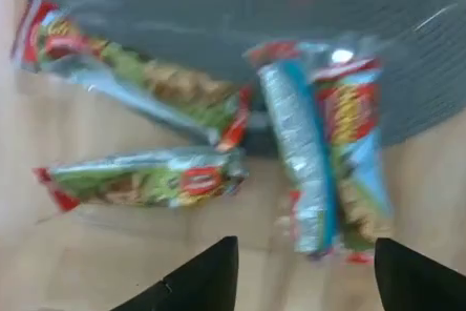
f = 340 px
- State the lateral offset of the blue-and-red granola bar seen at (327, 147) with respect to the gripper tips. (Unit: centimeters)
- right: 2 cm
- Give the along-axis distance from the fingertip plane to the blue-and-red granola bar seen at (327, 147).
(1) 21 cm (2) 9 cm (3) 14 cm
- (2) 9 cm
